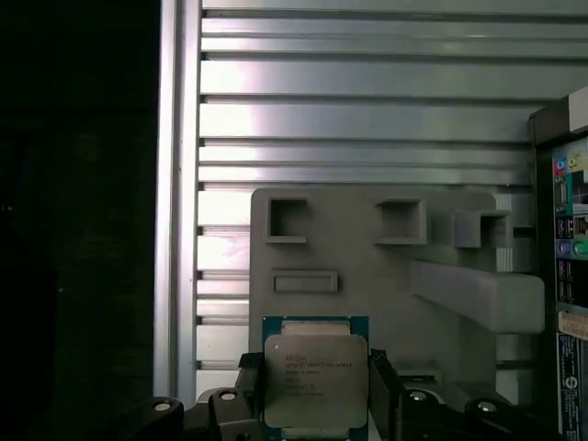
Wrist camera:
Prompt: Work out how far the spot at (96, 415) is from the camera's viewpoint. (in centimetres)
Response: 113.0 cm.

Prompt: I'd like the distance from the camera to the spot at (241, 137). (in centimetres)
Response: 33.0 cm.

Prompt: What's the distance from my viewpoint to the fixture block located at (367, 266), in centimetres?
Response: 31.9 cm.

Prompt: How much distance separates the camera from the slatted table located at (367, 102), in centimetres?
Response: 33.1 cm.

